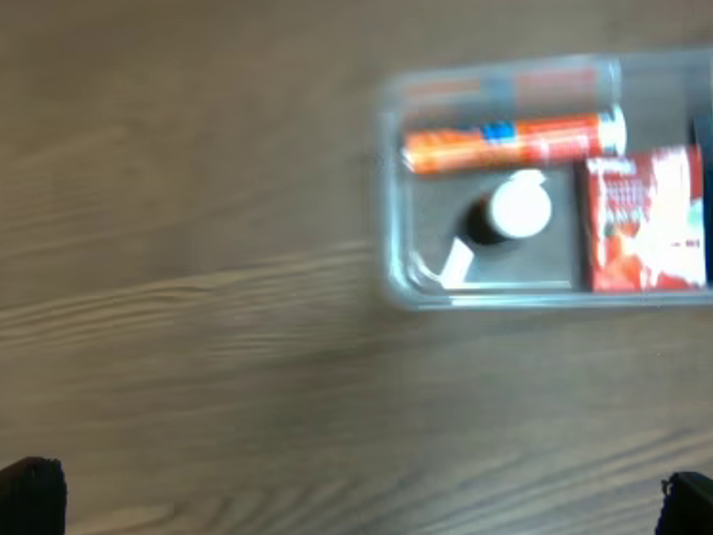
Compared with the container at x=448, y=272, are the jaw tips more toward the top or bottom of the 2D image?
bottom
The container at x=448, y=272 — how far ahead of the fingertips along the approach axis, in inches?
12.6 in
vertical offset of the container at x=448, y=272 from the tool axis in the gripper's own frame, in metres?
0.117 m down
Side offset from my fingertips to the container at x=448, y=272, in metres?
0.060 m to the right
